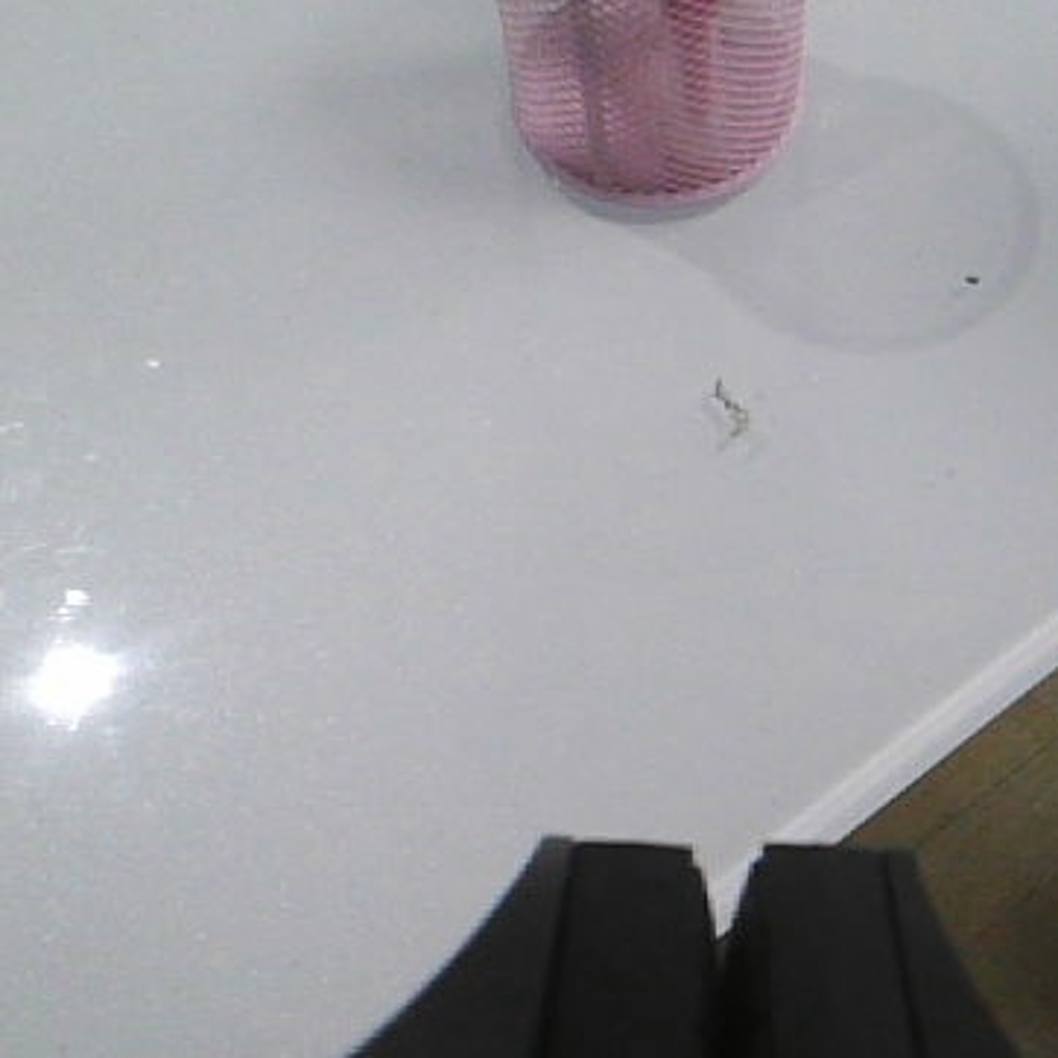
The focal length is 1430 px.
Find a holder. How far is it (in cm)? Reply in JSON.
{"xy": [653, 89], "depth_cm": 35.4}
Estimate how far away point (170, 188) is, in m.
0.393
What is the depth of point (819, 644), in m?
0.340
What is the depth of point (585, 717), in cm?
33.2
